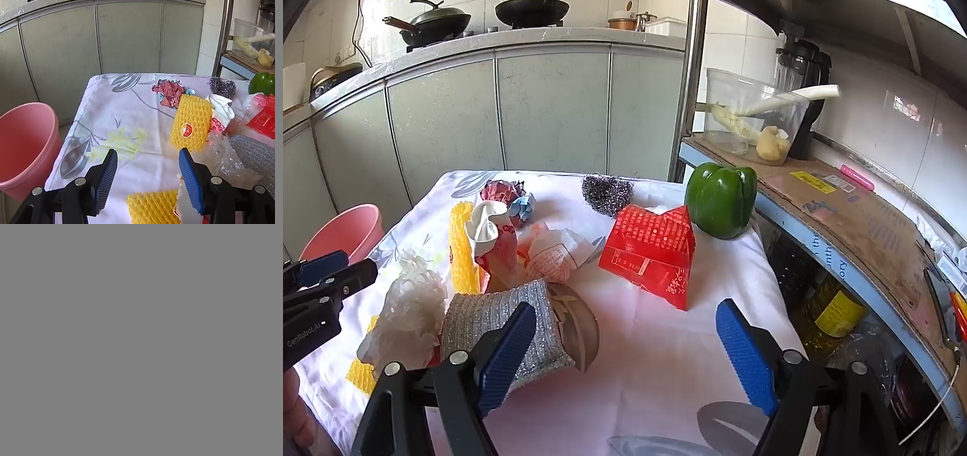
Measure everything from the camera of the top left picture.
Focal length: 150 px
The z-distance from the camera to the steel scourer at (221, 86) is 12.5 inches.
Comparing how far the point at (249, 199) and the white scrap at (187, 214) are from the camera, the nearer is the point at (249, 199).
Of the crumpled wrapper at (170, 92) and the point at (144, 156), the camera is farther from the crumpled wrapper at (170, 92).
